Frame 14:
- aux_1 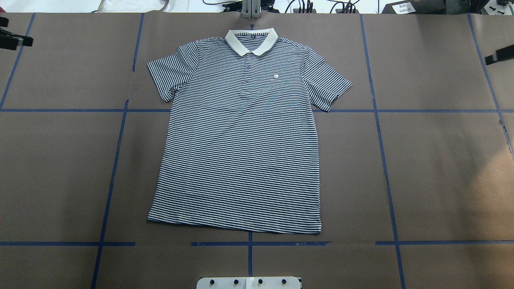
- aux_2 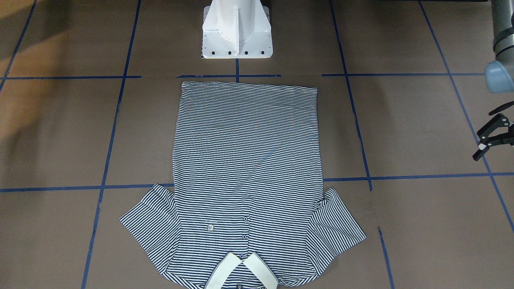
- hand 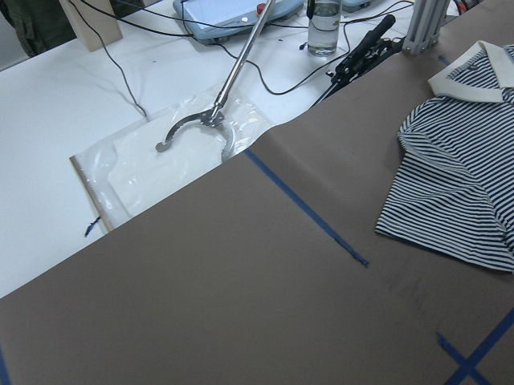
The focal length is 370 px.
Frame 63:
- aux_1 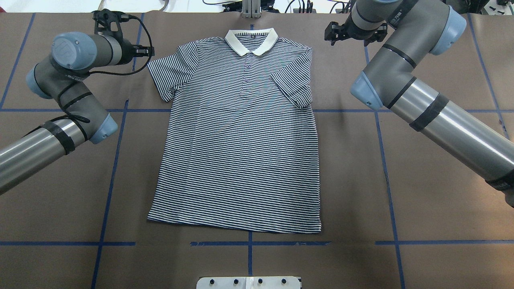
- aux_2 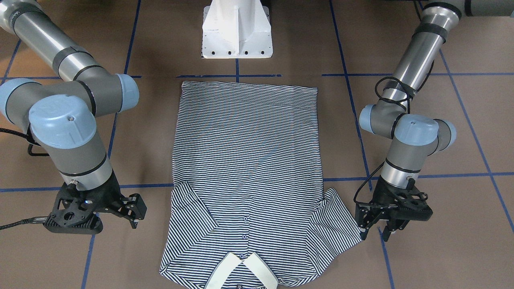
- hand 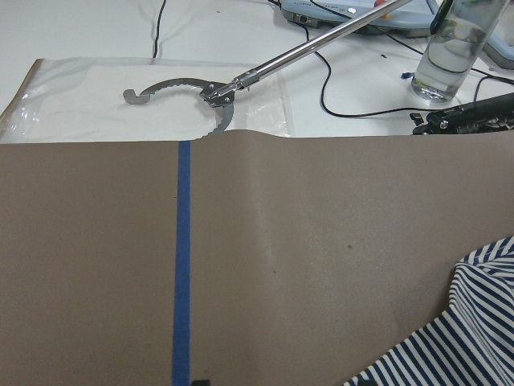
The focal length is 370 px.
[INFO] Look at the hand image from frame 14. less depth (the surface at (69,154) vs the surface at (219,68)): the surface at (69,154)
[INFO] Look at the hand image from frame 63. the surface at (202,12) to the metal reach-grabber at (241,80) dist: 0.27 m
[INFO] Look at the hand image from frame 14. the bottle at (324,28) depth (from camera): 0.82 m
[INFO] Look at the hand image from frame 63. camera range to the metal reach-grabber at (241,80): 0.52 m
